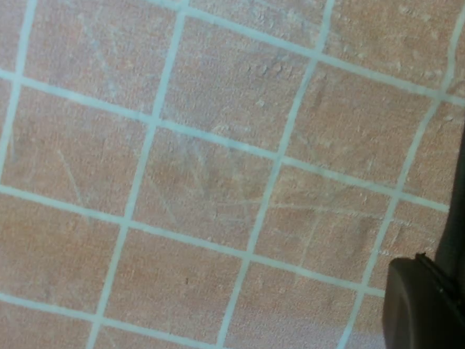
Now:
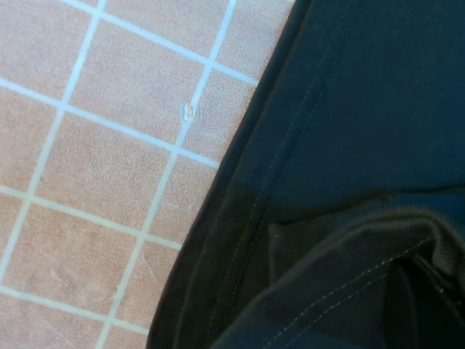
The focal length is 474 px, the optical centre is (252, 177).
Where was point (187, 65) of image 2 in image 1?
out of view
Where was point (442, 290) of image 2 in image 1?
on the gripper
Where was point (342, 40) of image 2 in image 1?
out of view
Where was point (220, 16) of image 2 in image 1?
out of view
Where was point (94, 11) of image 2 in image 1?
out of view
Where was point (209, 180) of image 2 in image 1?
out of view
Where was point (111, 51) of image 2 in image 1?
out of view
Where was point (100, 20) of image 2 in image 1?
out of view
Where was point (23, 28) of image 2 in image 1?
out of view
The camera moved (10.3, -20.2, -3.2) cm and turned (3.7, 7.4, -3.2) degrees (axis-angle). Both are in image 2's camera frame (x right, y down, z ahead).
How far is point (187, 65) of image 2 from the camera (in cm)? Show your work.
Same point in image 1: out of view, so can't triangulate
Depth by eye ≈ 19.8 cm
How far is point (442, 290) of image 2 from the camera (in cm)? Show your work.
Same point in image 1: it moves with the camera, so can't triangulate
Depth by eye ≈ 10.0 cm
